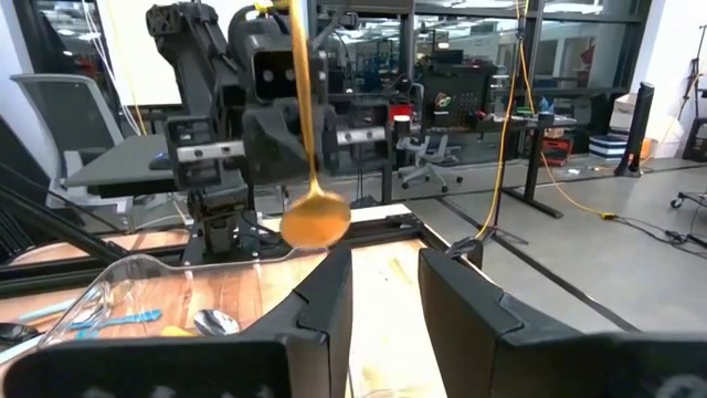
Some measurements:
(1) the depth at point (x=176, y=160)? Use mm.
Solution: 272 mm
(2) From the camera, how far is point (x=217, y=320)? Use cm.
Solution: 45 cm
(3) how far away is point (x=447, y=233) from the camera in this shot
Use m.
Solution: 2.60 m
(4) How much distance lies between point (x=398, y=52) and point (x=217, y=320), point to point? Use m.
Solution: 3.53 m
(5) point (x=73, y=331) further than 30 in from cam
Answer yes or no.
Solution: no
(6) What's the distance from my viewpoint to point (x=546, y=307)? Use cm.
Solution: 180 cm
